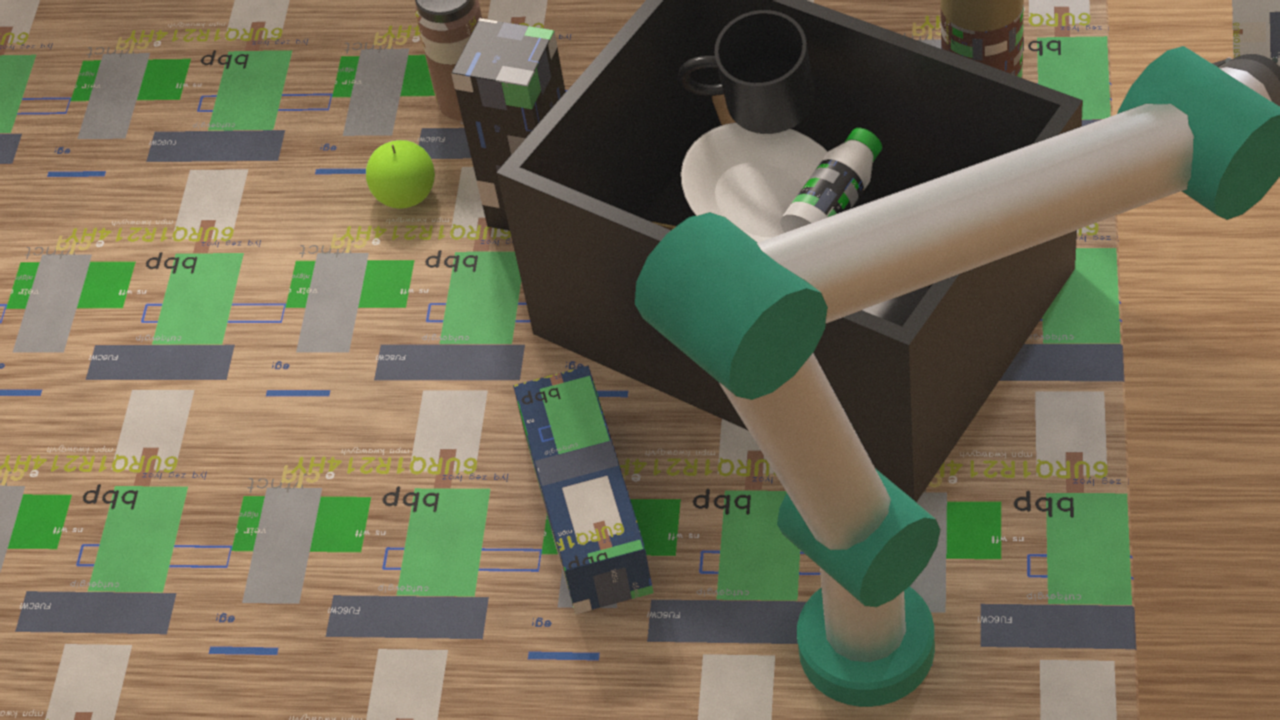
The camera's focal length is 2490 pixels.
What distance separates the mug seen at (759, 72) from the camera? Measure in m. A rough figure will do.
2.2 meters

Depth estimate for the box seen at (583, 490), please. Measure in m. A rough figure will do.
2.1 meters

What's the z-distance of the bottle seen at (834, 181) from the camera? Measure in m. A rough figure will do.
2.1 meters

